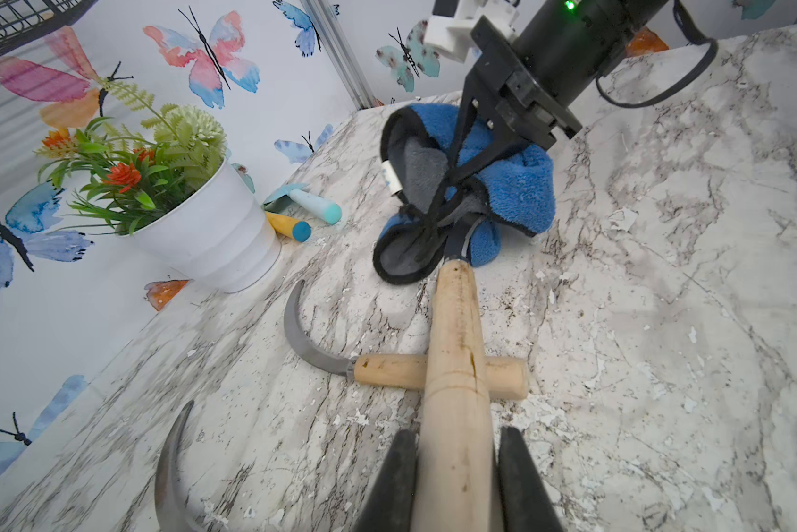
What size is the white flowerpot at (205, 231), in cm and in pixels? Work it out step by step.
Physical size ≈ 11.4 cm
Opposite edges: (183, 202), (247, 286)
Size in pixels = sqrt((247 - 183)^2 + (286 - 202)^2) = 106 px
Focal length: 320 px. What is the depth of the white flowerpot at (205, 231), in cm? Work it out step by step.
Depth = focal length * physical size / size in pixels = 320 * 11.4 / 106 = 34.4 cm
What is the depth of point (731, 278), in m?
0.203
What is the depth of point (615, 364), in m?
0.196
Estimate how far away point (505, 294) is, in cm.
25.5
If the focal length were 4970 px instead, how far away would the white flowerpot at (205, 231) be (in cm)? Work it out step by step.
Depth = focal length * physical size / size in pixels = 4970 * 11.4 / 106 = 534.5 cm
